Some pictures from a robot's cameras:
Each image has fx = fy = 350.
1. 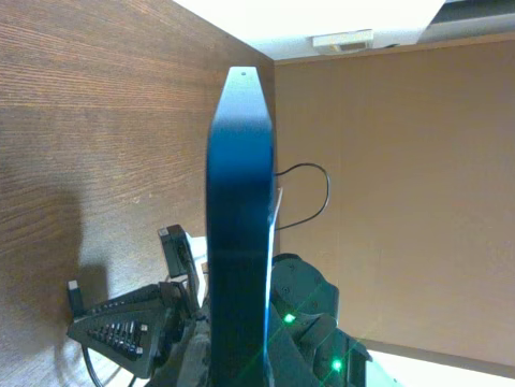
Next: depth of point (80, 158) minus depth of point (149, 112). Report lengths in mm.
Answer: Approximately -102 mm
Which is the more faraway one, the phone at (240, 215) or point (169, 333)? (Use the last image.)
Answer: Point (169, 333)
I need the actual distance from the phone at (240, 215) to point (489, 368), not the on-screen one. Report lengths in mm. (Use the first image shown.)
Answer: Approximately 1170 mm
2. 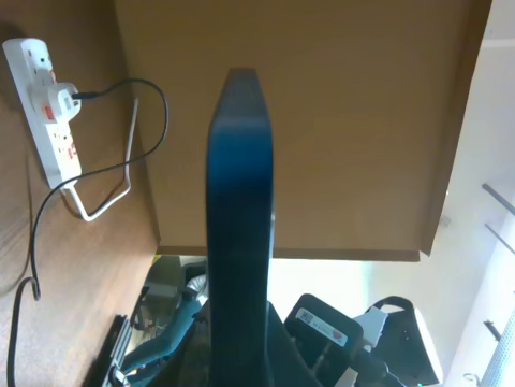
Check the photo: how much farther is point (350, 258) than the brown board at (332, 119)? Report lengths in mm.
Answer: Approximately 188 mm
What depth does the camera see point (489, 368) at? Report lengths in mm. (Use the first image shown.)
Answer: Approximately 935 mm
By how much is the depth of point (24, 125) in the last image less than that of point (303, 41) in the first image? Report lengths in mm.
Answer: 293 mm
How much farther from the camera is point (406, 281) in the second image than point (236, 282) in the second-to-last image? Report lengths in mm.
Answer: 2957 mm
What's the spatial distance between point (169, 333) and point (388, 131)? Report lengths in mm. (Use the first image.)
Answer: Approximately 793 mm
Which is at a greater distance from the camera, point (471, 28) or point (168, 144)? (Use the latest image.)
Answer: Point (168, 144)
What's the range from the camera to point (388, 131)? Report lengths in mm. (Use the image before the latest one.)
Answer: Approximately 913 mm
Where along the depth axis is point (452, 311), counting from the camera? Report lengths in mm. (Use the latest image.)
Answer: Approximately 3203 mm
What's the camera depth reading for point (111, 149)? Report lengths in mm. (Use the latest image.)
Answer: Approximately 720 mm
